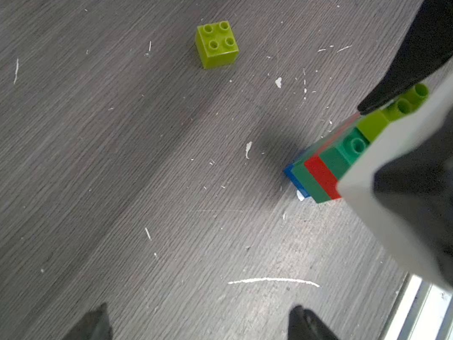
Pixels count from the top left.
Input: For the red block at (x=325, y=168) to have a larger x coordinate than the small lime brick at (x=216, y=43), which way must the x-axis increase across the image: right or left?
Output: right
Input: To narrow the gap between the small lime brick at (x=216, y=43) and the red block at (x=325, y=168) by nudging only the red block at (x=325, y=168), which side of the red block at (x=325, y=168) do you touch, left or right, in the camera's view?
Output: right
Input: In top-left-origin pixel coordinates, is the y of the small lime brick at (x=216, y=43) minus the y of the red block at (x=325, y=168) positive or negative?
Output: negative
